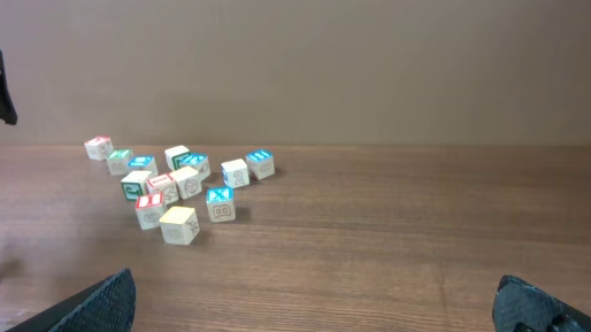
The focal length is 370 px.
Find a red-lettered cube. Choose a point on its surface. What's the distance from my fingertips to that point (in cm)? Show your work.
Where the fingertips would meet: at (314, 293), depth: about 9.5 cm
Red-lettered cube: at (151, 202), depth: about 44.0 cm
Forward = object depth - fingertip depth = 44.0 - 9.5 = 34.5 cm
Right of the fingertips: about -19.3 cm
Down from the fingertips: about 2.0 cm
Straight-line distance = sqrt(forward^2 + right^2 + down^2) = sqrt(34.5^2 + (-19.3)^2 + 2.0^2) = 39.6 cm
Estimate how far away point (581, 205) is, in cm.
43.5
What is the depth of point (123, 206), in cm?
48.3
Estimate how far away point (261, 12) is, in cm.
55.3
